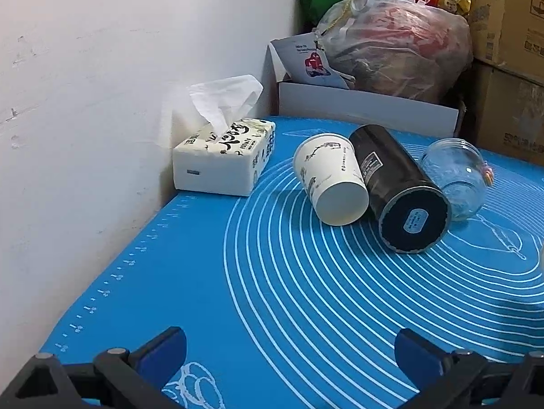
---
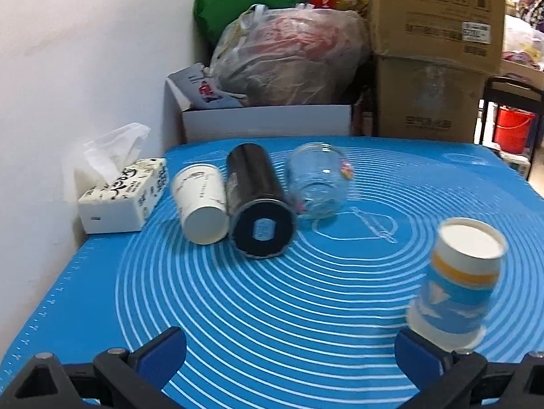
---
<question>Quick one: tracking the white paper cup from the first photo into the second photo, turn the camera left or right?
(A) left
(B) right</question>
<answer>A</answer>
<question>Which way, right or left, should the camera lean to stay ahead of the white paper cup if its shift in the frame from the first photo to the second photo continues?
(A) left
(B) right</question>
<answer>A</answer>
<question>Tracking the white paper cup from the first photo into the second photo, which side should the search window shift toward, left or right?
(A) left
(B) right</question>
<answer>A</answer>
